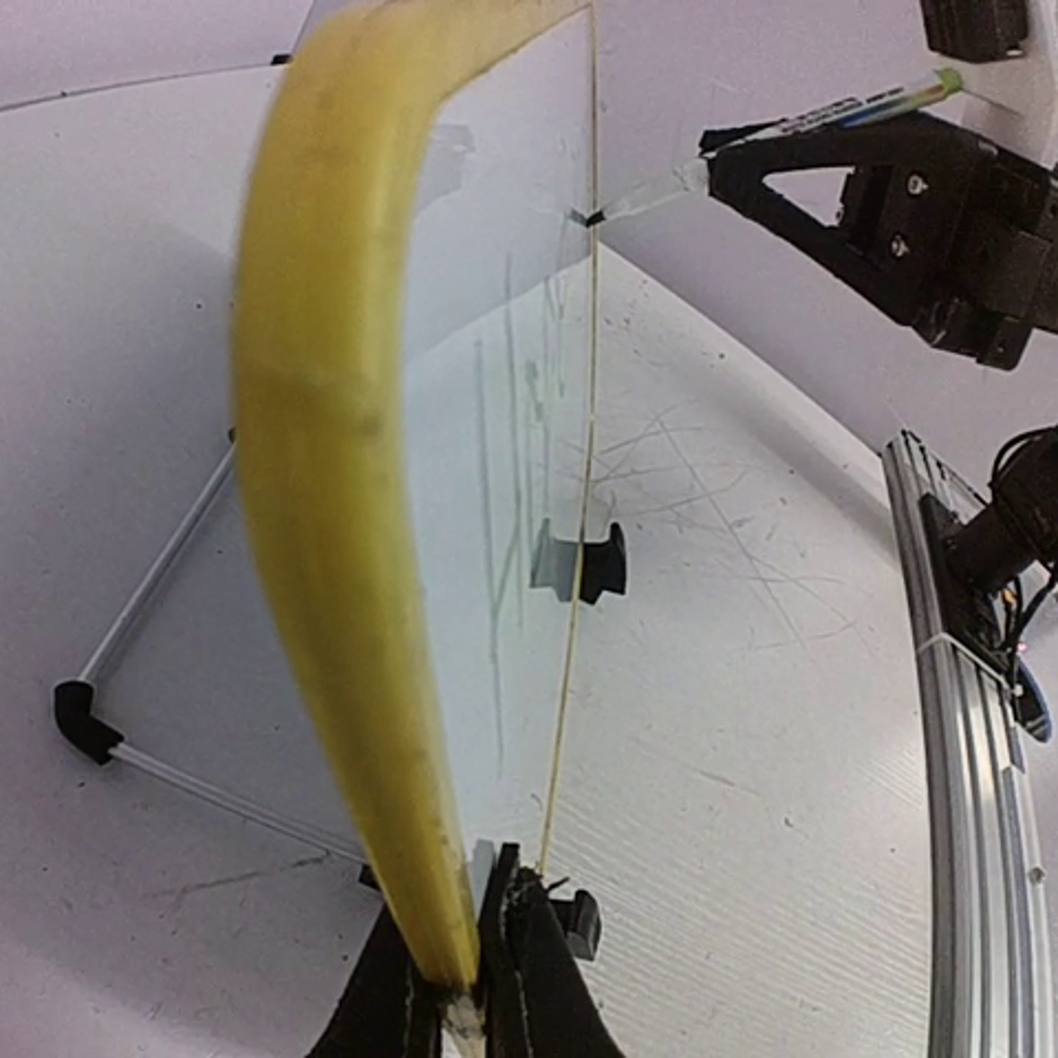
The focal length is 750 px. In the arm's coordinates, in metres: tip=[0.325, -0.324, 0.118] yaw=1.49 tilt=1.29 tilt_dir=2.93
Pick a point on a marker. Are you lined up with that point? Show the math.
Marker: at (889, 104)
Going straight down, the gripper lands at: (282, 1003)
Error right in the picture ≈ 0.087 m
Error up in the picture ≈ 0.190 m
Picture right, in the arm's axes = (cos(yaw), sin(yaw)) = (cos(1.49), sin(1.49)) = (0.081, 0.997)
Picture up, in the arm's axes = (-sin(yaw), cos(yaw)) = (-0.997, 0.081)
Move = error right * picture right + error up * picture up = 0.087 * (0.081, 0.997) + 0.190 * (-0.997, 0.081) = (-0.182, 0.102) m
Goal = tip + move = (0.325, -0.324) + (-0.182, 0.102) = (0.143, -0.222) m
Length of the move = sqrt((-0.182)^2 + 0.102^2) = 0.209 m
Lined up (within 0.02 m)? 0.209 >= 0.02, so no
